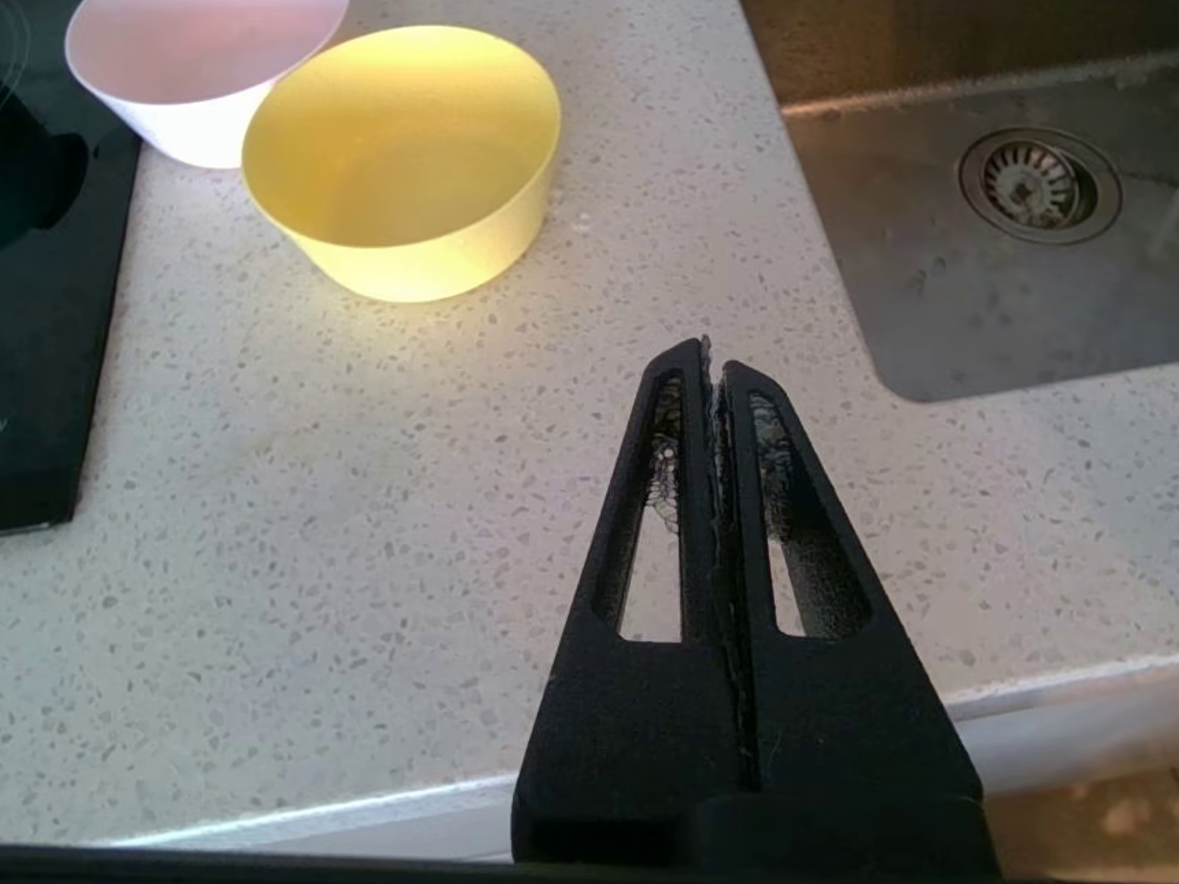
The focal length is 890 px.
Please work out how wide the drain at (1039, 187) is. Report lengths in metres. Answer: 0.114 metres
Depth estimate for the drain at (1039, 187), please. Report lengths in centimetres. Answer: 65.5 centimetres
